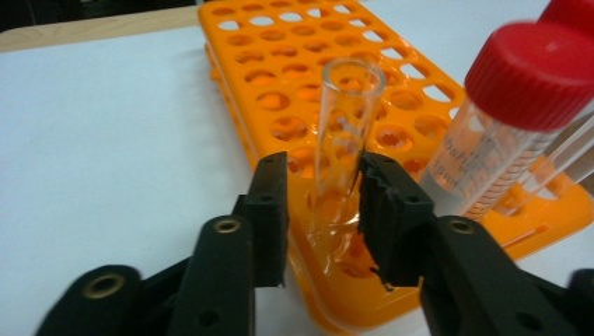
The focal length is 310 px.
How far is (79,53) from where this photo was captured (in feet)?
0.874

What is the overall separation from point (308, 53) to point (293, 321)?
152 millimetres

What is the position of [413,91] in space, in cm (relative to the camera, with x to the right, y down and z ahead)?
(6.5, -4.3, 16.9)

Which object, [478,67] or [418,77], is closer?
[478,67]

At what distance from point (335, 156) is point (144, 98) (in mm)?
203

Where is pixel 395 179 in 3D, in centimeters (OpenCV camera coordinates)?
(2.6, 0.3, 8.0)

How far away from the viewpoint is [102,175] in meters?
0.183

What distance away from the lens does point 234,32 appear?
204 mm

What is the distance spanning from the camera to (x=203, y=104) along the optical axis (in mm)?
230

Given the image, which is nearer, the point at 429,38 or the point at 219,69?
the point at 219,69

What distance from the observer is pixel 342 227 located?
0.107m

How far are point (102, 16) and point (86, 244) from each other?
189.0 centimetres

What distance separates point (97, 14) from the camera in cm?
158.5

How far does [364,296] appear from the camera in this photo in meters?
0.098

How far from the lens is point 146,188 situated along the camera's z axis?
0.587 feet

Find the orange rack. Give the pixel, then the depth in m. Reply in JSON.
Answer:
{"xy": [280, 63], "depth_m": 0.183}

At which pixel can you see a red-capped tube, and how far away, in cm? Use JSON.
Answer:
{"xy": [521, 84], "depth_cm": 5.1}

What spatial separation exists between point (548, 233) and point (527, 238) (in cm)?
1.0

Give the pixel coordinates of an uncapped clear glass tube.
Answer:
[346,111]
